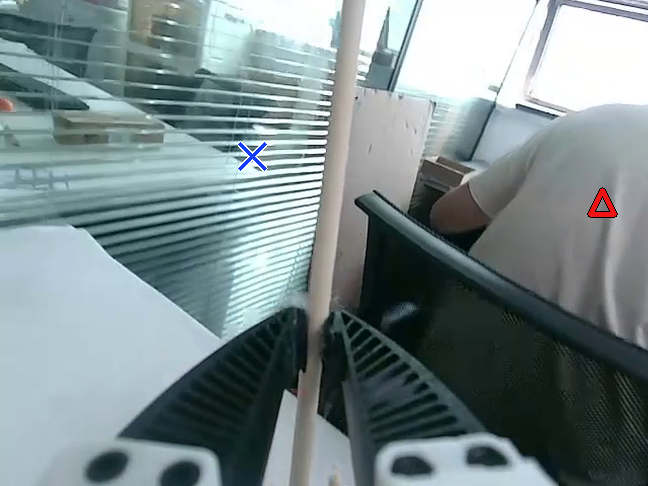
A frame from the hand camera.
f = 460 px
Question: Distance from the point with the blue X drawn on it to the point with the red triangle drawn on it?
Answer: My estimate is 691 mm.

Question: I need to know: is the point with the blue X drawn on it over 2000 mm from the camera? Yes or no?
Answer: No

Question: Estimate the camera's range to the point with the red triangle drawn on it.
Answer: Somewhere near 563 mm.

